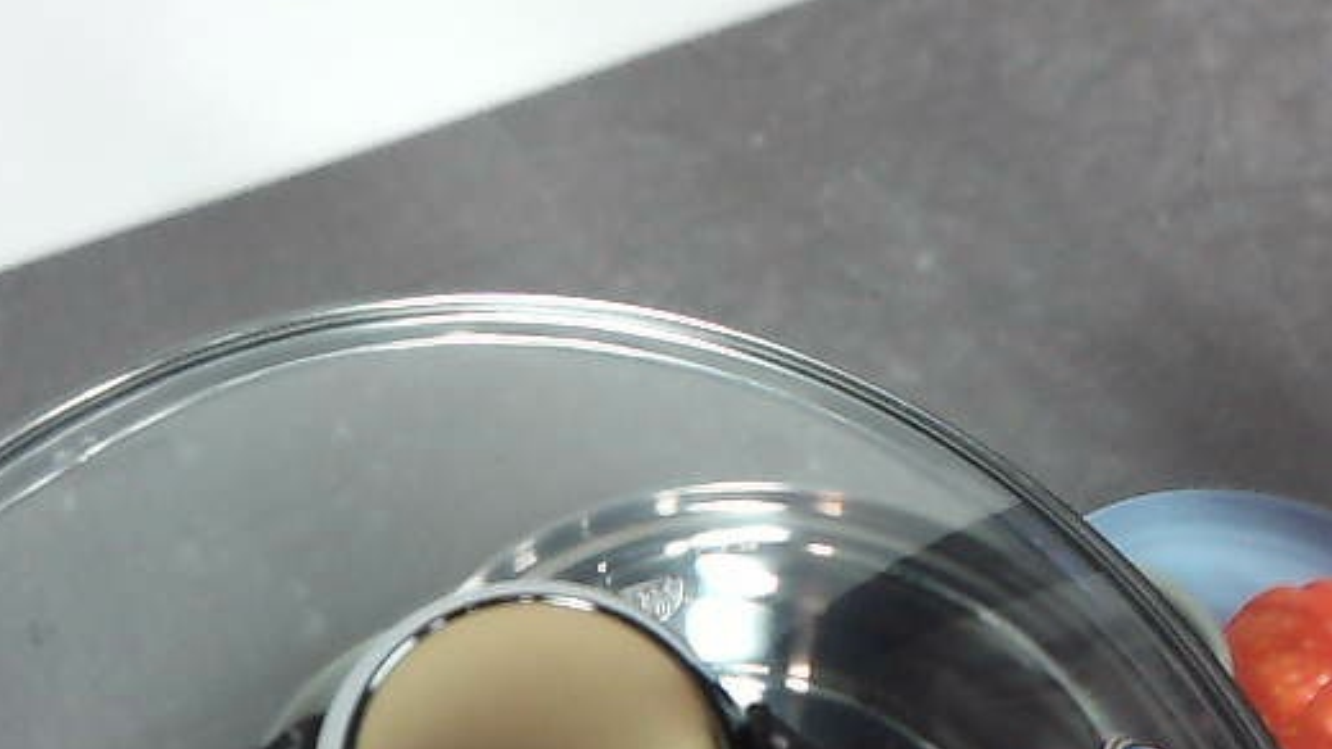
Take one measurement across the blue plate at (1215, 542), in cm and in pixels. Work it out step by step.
Physical size ~ 5.7 cm
Edges: (1211, 491), (1211, 614)
Size in the image = 614 - 491 = 123 px
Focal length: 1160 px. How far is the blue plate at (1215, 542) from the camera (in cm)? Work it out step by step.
Distance from the camera = focal length * physical size / size in the image = 1160 * 5.7 / 123 = 53.8 cm
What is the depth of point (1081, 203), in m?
0.681
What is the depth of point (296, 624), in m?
0.186
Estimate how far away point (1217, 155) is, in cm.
70.0
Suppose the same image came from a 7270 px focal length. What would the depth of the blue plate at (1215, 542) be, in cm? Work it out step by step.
Distance from the camera = focal length * physical size / size in the image = 7270 * 5.7 / 123 = 336.9 cm
